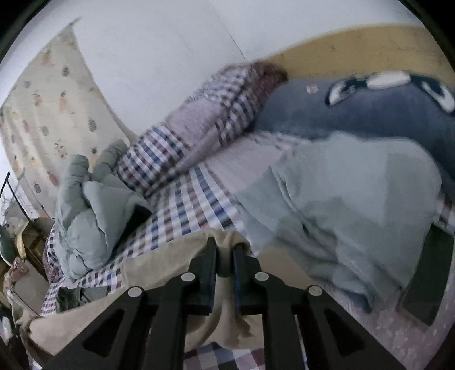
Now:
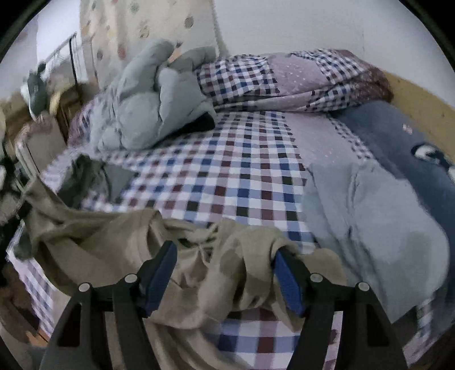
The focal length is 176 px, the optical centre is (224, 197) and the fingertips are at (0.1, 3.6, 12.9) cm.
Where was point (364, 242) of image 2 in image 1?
[324, 227]
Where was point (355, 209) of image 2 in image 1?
[297, 205]
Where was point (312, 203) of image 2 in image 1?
[256, 230]
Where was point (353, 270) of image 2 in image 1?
[328, 262]
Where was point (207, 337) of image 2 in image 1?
out of view
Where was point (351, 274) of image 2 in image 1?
[330, 267]
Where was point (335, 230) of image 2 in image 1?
[289, 239]
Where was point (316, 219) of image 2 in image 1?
[267, 240]
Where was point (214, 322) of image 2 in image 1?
out of view
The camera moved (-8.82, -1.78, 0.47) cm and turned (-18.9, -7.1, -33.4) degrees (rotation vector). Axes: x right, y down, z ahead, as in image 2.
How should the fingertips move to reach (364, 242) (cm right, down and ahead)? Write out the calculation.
Match in image 1: (324, 227)
Lens distortion: too large to triangulate
Estimated depth: about 20.5 cm
Right of the camera: about 22.3 cm
Down from the camera: about 7.1 cm
From the fingertips = (right, down, depth) - fingertips = (22.3, 7.1, 20.5) - (0.1, 3.6, 12.9) = (22.2, 3.5, 7.6) cm
Between the fingers? no
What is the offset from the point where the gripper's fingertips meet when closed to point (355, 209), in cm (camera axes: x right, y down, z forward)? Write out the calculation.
Match in image 1: (297, 205)
Lens distortion: too large to triangulate
Estimated depth: about 25.0 cm
Right of the camera: about 23.8 cm
Down from the camera: about 2.1 cm
From the fingertips = (right, down, depth) - fingertips = (23.8, 2.1, 25.0) - (0.1, 3.6, 12.9) = (23.7, -1.5, 12.1) cm
Between the fingers? no
